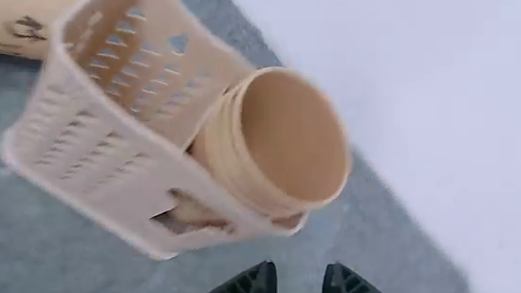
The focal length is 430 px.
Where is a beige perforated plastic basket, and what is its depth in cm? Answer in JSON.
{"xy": [134, 74], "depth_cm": 27.4}
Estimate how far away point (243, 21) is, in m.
0.474
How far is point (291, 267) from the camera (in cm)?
44.3
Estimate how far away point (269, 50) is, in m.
0.492
